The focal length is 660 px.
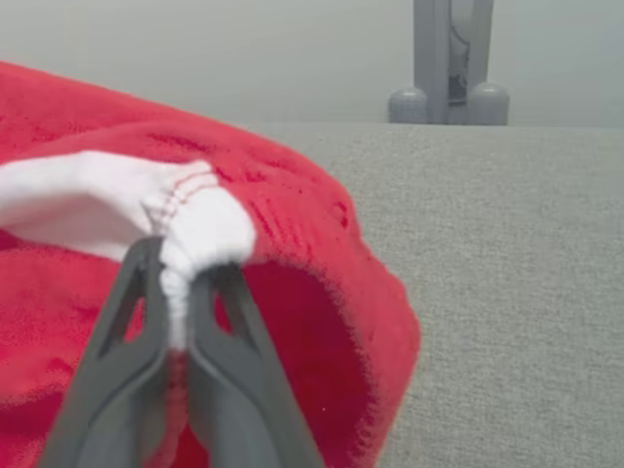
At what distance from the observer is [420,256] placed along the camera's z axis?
1.078 feet

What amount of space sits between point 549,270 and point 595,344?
43 mm

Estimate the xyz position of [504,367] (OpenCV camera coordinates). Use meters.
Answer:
(0.072, 0.051, 0.277)

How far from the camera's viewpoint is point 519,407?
0.864ft

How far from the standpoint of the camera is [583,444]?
0.826 ft

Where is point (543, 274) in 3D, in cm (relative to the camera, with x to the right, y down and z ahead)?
(9.9, 1.7, 31.7)

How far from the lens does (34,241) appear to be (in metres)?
0.137

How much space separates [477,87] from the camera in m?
0.712

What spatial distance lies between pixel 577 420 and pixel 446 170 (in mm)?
166

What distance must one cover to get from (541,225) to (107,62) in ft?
1.872

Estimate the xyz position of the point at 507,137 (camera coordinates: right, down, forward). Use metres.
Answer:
(0.112, -0.058, 0.418)

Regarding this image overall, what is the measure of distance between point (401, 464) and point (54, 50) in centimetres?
67.6

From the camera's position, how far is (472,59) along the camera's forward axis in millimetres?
695

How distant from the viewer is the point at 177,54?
72.8cm

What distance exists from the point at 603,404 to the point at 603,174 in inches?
6.11

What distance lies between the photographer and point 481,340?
28.8cm

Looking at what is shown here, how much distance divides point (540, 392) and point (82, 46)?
0.652m

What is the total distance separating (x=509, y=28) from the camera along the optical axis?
666 millimetres
